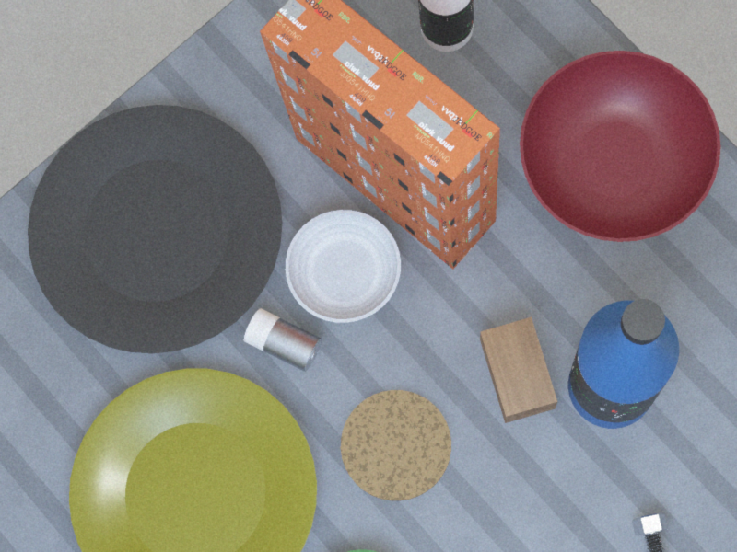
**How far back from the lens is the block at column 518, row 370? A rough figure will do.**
1.5 m

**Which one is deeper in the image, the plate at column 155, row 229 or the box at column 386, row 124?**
The plate

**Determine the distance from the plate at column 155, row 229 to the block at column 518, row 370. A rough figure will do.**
0.4 m

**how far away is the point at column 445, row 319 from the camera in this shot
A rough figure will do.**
1.6 m

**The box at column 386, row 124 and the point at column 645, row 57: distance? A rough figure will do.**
0.3 m

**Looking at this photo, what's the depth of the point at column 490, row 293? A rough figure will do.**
1.6 m

